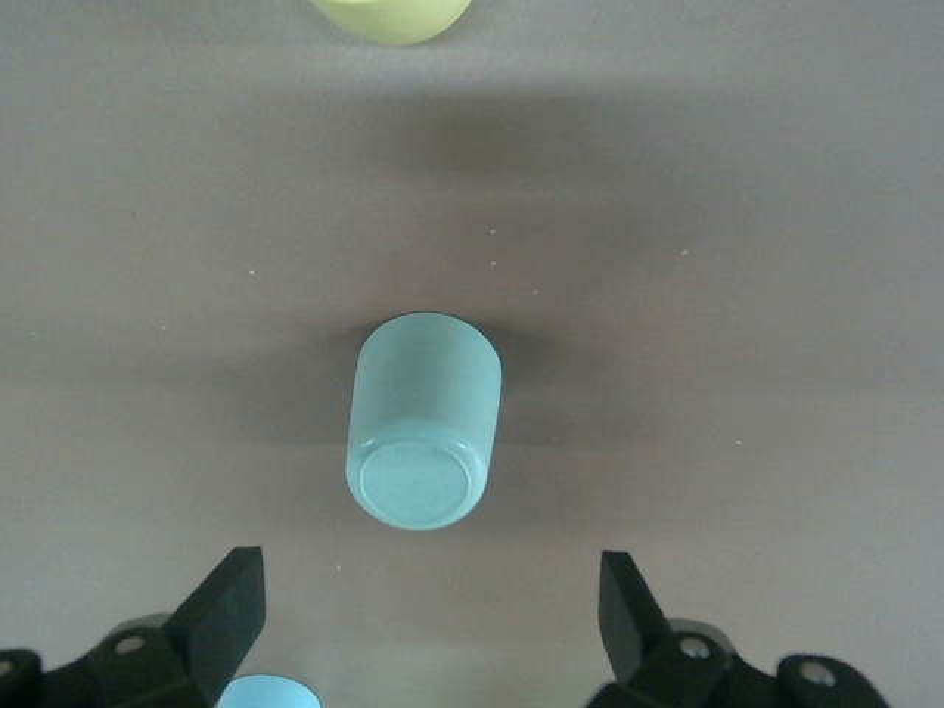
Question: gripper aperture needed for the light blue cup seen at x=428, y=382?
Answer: Roughly 62 mm

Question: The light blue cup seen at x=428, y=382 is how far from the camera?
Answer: Roughly 238 mm

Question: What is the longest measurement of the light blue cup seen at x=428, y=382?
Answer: Roughly 102 mm

